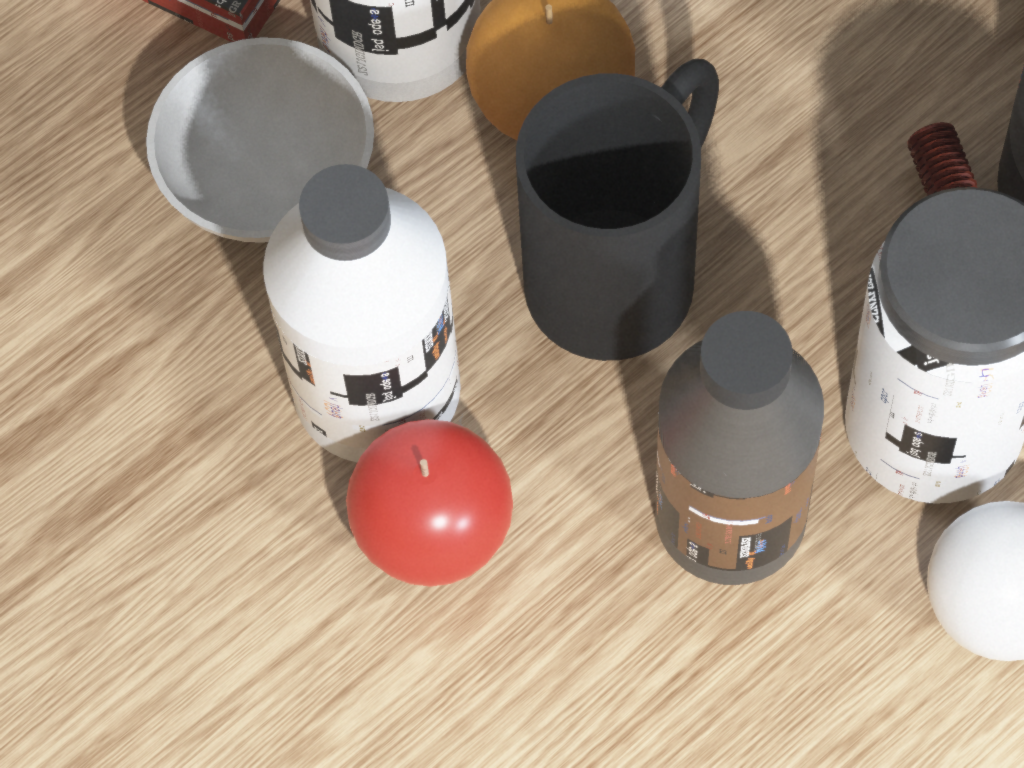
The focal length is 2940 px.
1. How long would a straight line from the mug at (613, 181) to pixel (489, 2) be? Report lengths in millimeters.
112 millimetres.
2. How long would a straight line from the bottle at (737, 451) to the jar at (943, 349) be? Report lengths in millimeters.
76 millimetres.
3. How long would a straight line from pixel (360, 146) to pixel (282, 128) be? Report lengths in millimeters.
40 millimetres.
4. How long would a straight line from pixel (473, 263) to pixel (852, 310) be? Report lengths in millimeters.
147 millimetres.
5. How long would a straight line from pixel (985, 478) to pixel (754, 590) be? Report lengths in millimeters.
94 millimetres.
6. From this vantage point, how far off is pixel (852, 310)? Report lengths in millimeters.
1127 millimetres.
